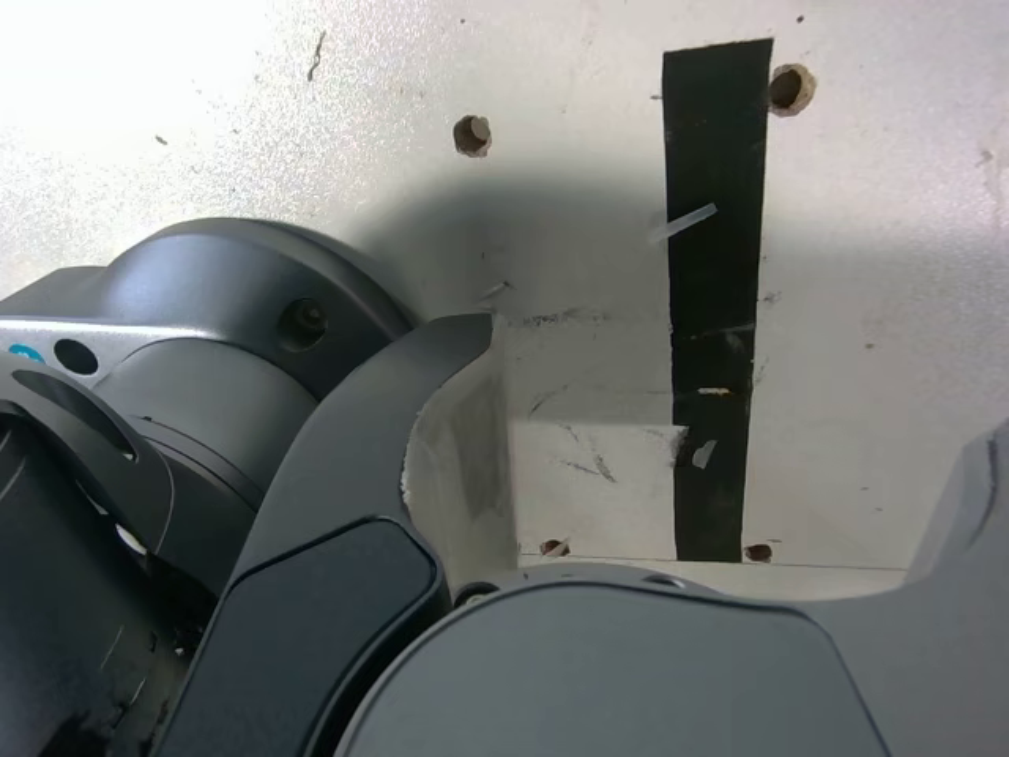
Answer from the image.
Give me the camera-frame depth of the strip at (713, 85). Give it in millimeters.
About 123 millimeters from the camera.

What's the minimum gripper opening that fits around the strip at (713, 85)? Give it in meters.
Just about 0.020 meters.

